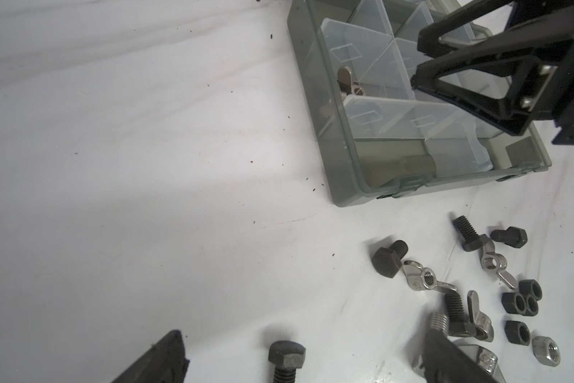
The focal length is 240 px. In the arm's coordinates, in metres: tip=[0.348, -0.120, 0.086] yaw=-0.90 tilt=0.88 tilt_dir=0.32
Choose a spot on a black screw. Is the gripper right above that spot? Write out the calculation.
Black screw: pixel (472, 242)
Where the gripper would land: (257, 326)
Error right in the picture: about 0.221 m
Error up in the picture: about 0.065 m
Picture right, in the arm's axes = (cos(yaw), sin(yaw)) = (cos(-0.90), sin(-0.90)) = (0.622, -0.783)
Picture up, in the arm's axes = (-sin(yaw), cos(yaw)) = (0.783, 0.622)
Move = error right * picture right + error up * picture up = 0.221 * (0.622, -0.783) + 0.065 * (0.783, 0.622) = (0.188, -0.133) m
New position = tip + move = (0.348, -0.120) + (0.188, -0.133) = (0.536, -0.253) m
Length of the move = sqrt(0.188^2 + (-0.133)^2) = 0.230 m
Lined up (within 0.02 m)? 0.230 >= 0.02, so no
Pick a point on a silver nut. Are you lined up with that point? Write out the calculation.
Silver nut: pixel (544, 348)
Where the gripper would land: (257, 326)
Error right in the picture: about 0.309 m
Error up in the picture: about -0.034 m
Picture right, in the arm's axes = (cos(yaw), sin(yaw)) = (cos(-0.90), sin(-0.90)) = (0.622, -0.783)
Picture up, in the arm's axes = (-sin(yaw), cos(yaw)) = (0.783, 0.622)
Move = error right * picture right + error up * picture up = 0.309 * (0.622, -0.783) + (-0.034) * (0.783, 0.622) = (0.166, -0.263) m
New position = tip + move = (0.348, -0.120) + (0.166, -0.263) = (0.514, -0.383) m
Length of the move = sqrt(0.166^2 + (-0.263)^2) = 0.311 m
Lined up (within 0.02 m)? 0.311 >= 0.02, so no
